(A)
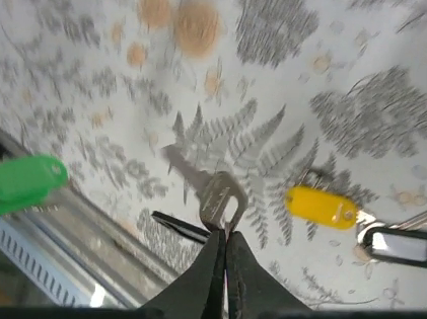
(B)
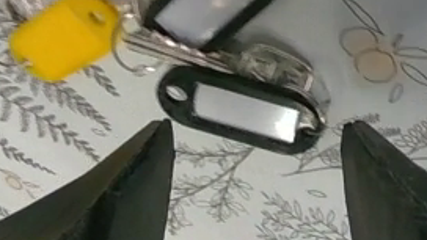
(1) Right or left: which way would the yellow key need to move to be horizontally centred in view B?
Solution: right
